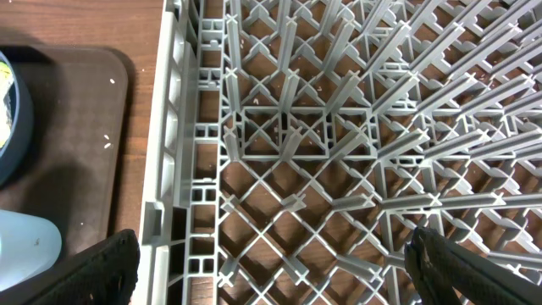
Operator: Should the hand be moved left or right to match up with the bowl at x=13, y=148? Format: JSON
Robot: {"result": "left"}
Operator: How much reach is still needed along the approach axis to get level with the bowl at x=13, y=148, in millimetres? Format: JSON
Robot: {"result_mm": 156}
